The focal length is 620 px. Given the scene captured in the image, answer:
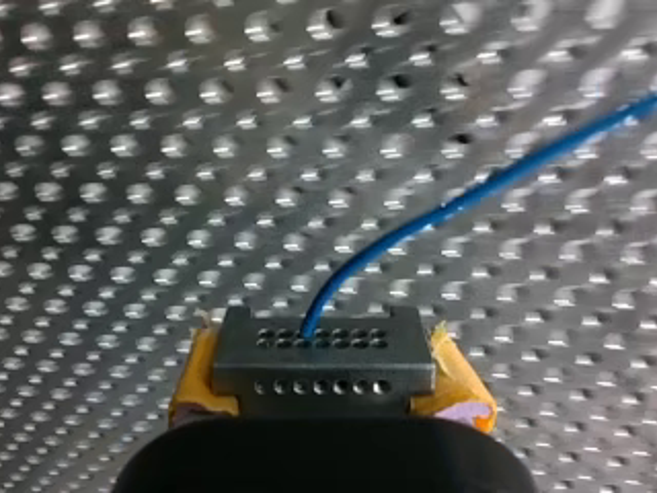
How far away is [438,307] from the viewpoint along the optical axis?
24.4 cm

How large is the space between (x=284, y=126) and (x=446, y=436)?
0.150 m

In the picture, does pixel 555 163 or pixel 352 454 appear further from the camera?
pixel 555 163

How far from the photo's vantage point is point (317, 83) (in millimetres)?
202

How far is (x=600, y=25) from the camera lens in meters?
0.179

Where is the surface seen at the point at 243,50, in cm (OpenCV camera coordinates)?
(-2.7, -6.3, 20.0)

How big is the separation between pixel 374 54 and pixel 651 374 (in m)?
0.164

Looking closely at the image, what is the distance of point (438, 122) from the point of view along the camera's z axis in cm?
20.3

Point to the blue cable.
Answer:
(512,173)

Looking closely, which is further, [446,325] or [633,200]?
[446,325]

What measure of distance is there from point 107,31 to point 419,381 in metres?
0.160

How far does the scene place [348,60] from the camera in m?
0.196

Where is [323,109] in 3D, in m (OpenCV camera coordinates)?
(-0.002, -0.045, 0.207)

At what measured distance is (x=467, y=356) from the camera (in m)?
0.255

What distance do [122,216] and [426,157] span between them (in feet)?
0.402

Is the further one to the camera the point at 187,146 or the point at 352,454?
the point at 187,146

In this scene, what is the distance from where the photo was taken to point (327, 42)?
19.4 centimetres

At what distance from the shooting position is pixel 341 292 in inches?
9.73
